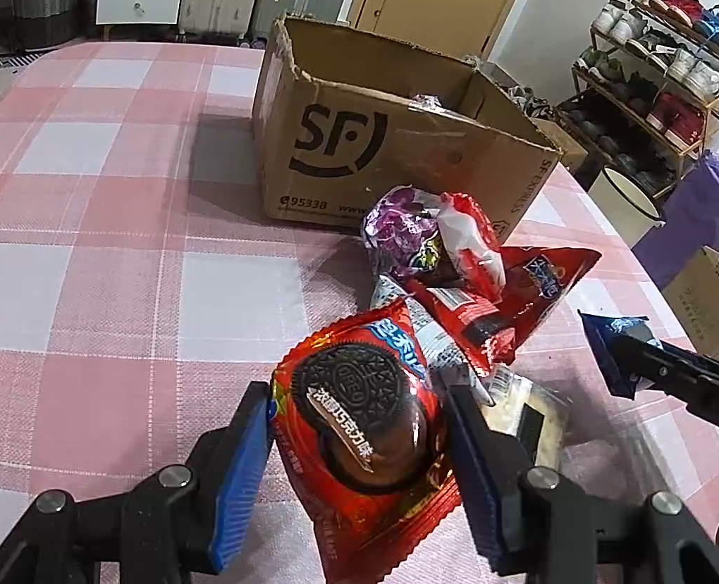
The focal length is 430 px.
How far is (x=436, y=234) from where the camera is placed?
0.836 feet

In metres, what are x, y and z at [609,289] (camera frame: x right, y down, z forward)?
(0.248, -0.001, 0.382)

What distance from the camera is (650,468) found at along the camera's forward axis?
0.251 m

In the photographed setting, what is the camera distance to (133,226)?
25.1cm

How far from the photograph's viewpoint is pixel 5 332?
0.571ft

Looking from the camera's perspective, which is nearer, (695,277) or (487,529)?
(487,529)

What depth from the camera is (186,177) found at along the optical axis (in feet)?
0.965

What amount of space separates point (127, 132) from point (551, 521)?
0.377 meters

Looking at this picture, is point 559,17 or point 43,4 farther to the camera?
point 559,17

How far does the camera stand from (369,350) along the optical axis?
0.124 m

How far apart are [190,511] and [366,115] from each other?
22.3 centimetres

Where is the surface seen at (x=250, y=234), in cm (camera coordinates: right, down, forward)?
(-7.1, -3.7, 27.8)

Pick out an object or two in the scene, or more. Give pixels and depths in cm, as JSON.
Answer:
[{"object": "open SF cardboard box", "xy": [392, 151], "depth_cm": 25.9}, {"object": "pale cracker pack", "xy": [526, 426], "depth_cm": 22.5}, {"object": "pink checked tablecloth", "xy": [89, 299], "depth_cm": 20.8}, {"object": "red Oreo pack", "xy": [371, 475], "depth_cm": 10.4}, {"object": "shoe rack", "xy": [667, 53], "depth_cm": 111.6}]

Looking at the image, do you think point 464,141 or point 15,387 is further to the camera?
point 464,141

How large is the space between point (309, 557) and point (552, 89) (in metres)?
2.453

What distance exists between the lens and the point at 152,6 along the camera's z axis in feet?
4.167

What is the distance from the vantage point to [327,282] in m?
0.272

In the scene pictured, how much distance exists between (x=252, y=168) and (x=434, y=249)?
0.539ft
